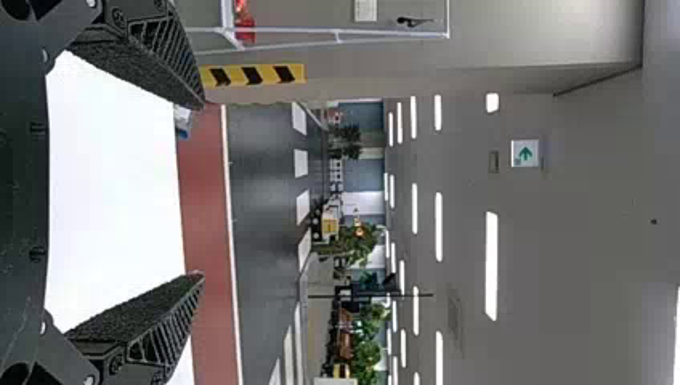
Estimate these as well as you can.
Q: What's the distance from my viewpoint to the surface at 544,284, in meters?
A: 3.00
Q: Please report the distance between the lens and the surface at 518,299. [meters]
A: 3.47
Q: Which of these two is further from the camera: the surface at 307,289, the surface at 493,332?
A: surface at 307,289
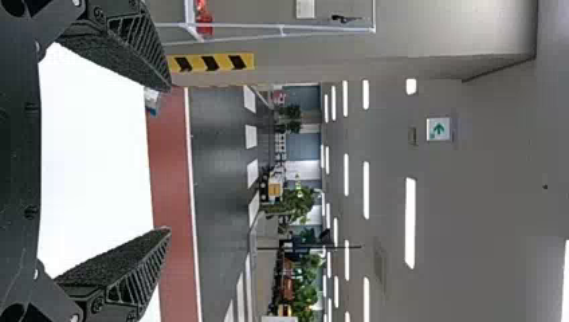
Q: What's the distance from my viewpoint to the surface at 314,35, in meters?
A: 1.96
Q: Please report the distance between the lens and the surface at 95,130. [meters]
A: 0.38
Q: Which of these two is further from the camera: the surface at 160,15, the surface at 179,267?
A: surface at 179,267
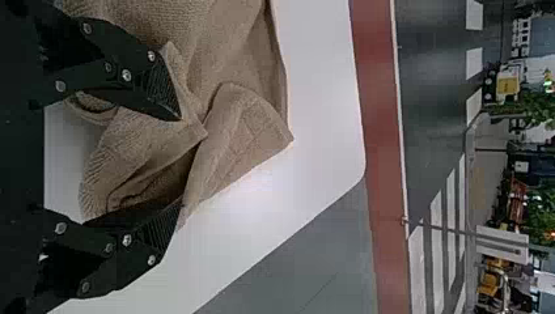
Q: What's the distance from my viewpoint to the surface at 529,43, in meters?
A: 11.04
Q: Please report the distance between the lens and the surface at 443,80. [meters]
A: 4.22
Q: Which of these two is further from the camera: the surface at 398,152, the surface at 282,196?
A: surface at 398,152
